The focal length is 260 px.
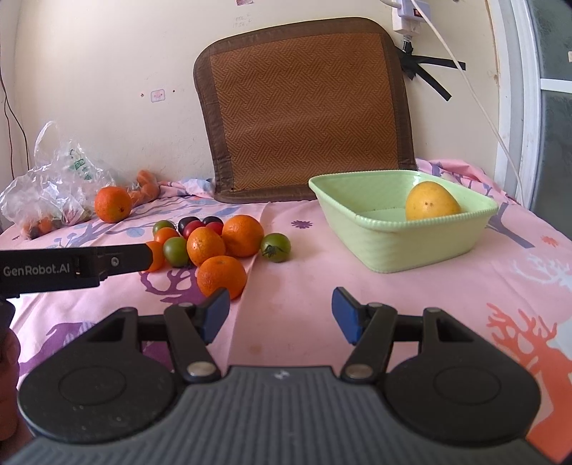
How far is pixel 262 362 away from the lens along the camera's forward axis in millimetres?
144

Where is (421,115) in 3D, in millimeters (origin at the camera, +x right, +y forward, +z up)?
(284, 444, 228)

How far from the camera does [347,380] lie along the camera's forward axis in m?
0.053

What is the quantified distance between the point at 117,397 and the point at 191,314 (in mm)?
56

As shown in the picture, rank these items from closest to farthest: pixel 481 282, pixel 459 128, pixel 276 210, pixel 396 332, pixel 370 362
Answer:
pixel 370 362 < pixel 396 332 < pixel 481 282 < pixel 276 210 < pixel 459 128

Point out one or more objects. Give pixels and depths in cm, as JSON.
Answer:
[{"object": "woven brown mat", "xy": [304, 107], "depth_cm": 44.6}]

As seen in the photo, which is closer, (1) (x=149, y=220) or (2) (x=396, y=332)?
(2) (x=396, y=332)

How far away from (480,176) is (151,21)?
0.759 m

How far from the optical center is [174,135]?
1.637 feet

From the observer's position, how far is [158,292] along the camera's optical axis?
0.211 meters

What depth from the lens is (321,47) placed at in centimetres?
39.2

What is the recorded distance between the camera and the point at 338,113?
0.441 metres

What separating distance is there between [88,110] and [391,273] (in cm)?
69.6

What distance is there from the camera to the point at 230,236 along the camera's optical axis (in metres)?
0.244

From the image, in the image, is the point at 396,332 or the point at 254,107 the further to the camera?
the point at 254,107

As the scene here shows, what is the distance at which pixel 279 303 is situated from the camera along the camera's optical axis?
0.631 feet

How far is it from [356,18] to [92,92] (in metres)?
0.598

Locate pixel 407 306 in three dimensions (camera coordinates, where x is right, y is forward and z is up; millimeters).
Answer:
(94, 174, -56)
